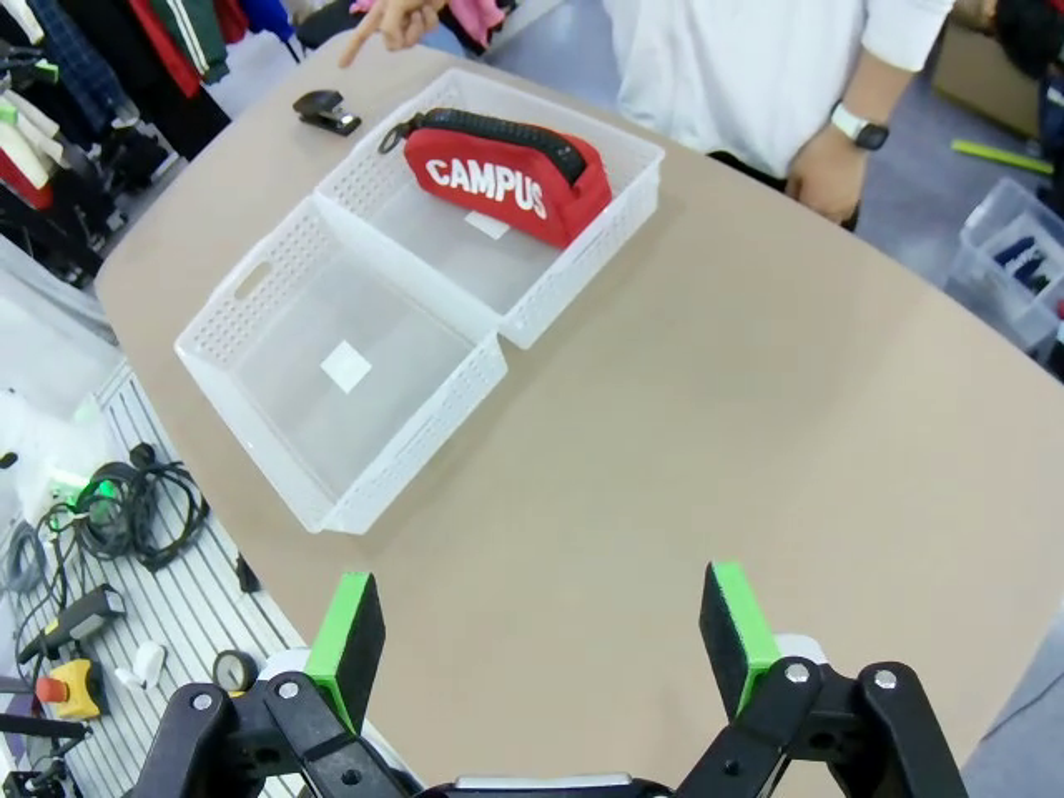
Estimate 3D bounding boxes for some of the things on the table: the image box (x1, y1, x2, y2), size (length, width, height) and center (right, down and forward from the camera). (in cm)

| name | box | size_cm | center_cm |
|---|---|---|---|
| white plastic basket | [176, 198, 505, 534] | [30.8, 22.5, 7.2] | [-19.2, -4.5, 53.8] |

